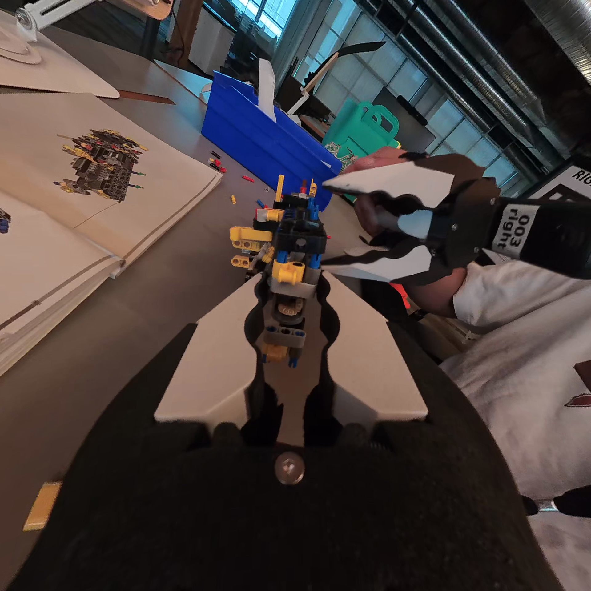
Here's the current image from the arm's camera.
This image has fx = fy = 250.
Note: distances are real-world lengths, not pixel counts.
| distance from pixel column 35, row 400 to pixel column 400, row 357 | 17.3 centimetres |
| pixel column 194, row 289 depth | 22.8 centimetres |
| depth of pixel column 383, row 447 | 6.4 centimetres |
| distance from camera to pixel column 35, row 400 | 12.4 centimetres |
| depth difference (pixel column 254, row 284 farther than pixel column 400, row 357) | 3.7 centimetres |
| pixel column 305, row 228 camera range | 12.3 centimetres |
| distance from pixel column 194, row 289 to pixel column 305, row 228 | 14.6 centimetres |
